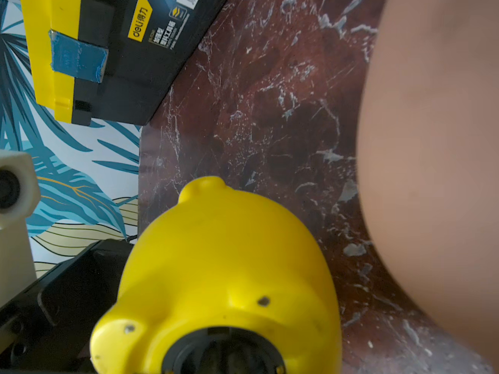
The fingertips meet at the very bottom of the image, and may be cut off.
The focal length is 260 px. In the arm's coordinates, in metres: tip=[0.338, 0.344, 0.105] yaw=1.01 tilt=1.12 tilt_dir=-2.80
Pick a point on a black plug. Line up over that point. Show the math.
Black plug: at (268, 353)
Going straight down, the gripper lands at: (362, 325)
Gap right in the picture ~ 0.019 m, after correcting for the viewing angle (in raw pixels, the point is left of the landing spot)
Gap up in the picture ~ 0.007 m, after correcting for the viewing angle (in raw pixels, the point is below the landing spot)
Picture right, in the arm's axes = (cos(yaw), sin(yaw)) = (cos(1.01), sin(1.01)) = (0.532, 0.847)
Picture up, in the arm's axes = (-sin(yaw), cos(yaw)) = (-0.847, 0.532)
Move = gap right * picture right + gap up * picture up = 0.019 * (0.532, 0.847) + 0.007 * (-0.847, 0.532) = (0.004, 0.020) m
New position = tip + move = (0.338, 0.344) + (0.004, 0.020) = (0.342, 0.364) m
Length of the move = sqrt(0.004**2 + 0.020**2) = 0.02040 m
Already lined up (within 0.02 m)? 0.02040 >= 0.02, so no
